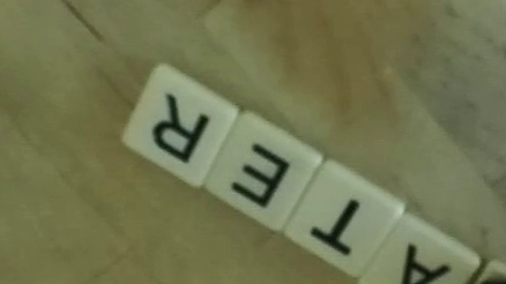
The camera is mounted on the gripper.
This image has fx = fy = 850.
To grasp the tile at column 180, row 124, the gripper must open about 0.018 metres.
